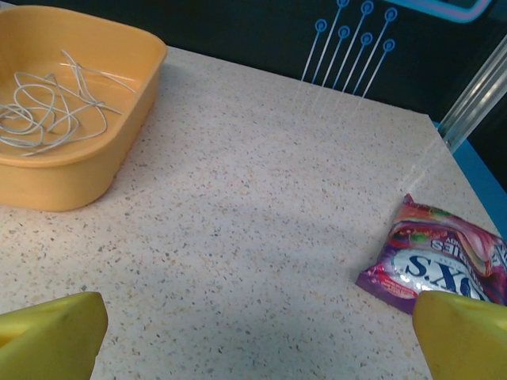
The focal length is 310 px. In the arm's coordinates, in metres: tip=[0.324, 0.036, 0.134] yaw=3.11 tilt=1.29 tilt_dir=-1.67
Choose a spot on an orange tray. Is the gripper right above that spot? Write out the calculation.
Orange tray: pixel (72, 182)
Spot straight below the gripper: below the image
Offset right in the image ≈ -0.113 m
Offset up in the image ≈ 0.115 m
Image right, in the arm's axes = (cos(yaw), sin(yaw)) = (cos(3.11), sin(3.11)) = (-1.000, 0.032)
Image up, in the arm's axes = (-sin(yaw), cos(yaw)) = (-0.032, -1.000)
Move = offset right * image right + offset up * image up = -0.113 * (-1.000, 0.032) + 0.115 * (-0.032, -1.000) = (0.109, -0.119) m
Goal = tip + move = (0.324, 0.036) + (0.109, -0.119) = (0.433, -0.083) m
Distance to move = sqrt(0.109^2 + (-0.119)^2) = 0.161 m
Lined up (within 0.02 m)? 0.161 >= 0.02, so no
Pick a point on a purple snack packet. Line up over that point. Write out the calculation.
Purple snack packet: pixel (444, 262)
Spot straight below the gripper: below the image
Offset right in the image ≈ 0.160 m
Offset up in the image ≈ 0.089 m
Image right, in the arm's axes = (cos(yaw), sin(yaw)) = (cos(3.11), sin(3.11)) = (-1.000, 0.032)
Image up, in the arm's axes = (-sin(yaw), cos(yaw)) = (-0.032, -1.000)
Move = offset right * image right + offset up * image up = 0.160 * (-1.000, 0.032) + 0.089 * (-0.032, -1.000) = (-0.163, -0.084) m
Goal = tip + move = (0.324, 0.036) + (-0.163, -0.084) = (0.161, -0.048) m
Distance to move = sqrt((-0.163)^2 + (-0.084)^2) = 0.183 m
Lined up before moving (within 0.02 m)? 0.183 >= 0.02, so no
